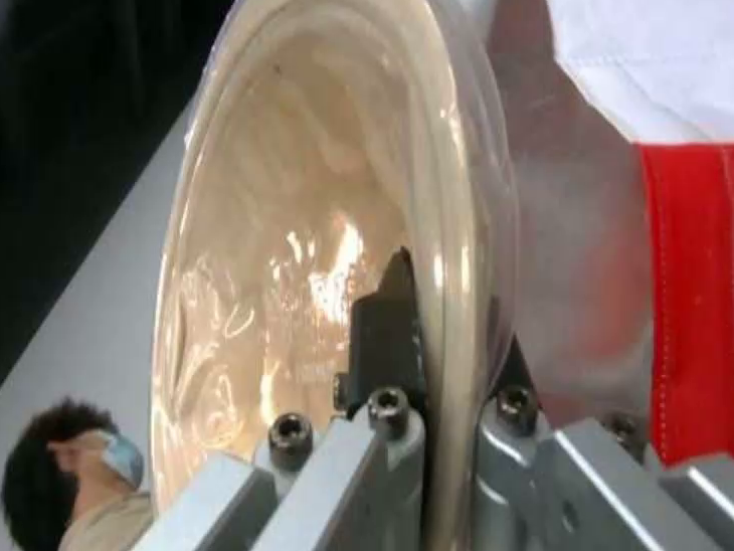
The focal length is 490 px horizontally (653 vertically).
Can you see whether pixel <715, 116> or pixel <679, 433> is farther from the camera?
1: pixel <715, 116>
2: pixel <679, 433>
1
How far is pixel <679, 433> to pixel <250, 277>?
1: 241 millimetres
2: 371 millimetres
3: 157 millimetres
3
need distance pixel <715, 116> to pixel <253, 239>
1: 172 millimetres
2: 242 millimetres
1
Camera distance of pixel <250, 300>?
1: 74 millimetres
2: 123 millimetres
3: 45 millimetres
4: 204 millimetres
4
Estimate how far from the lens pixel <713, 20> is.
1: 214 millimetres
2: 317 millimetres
1
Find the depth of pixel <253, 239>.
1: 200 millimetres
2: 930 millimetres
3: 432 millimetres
1
